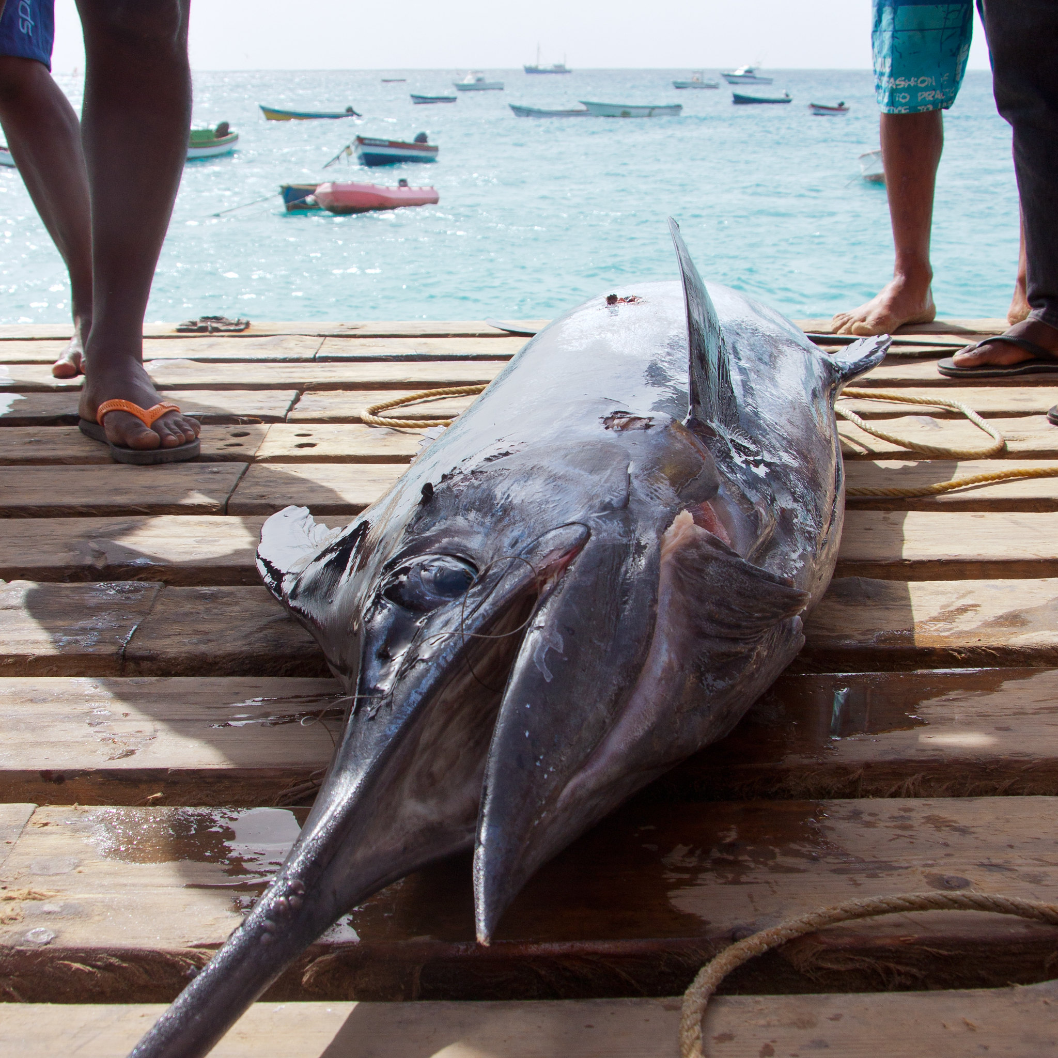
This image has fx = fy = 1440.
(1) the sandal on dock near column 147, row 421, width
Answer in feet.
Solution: It's about 0.4 ft across.
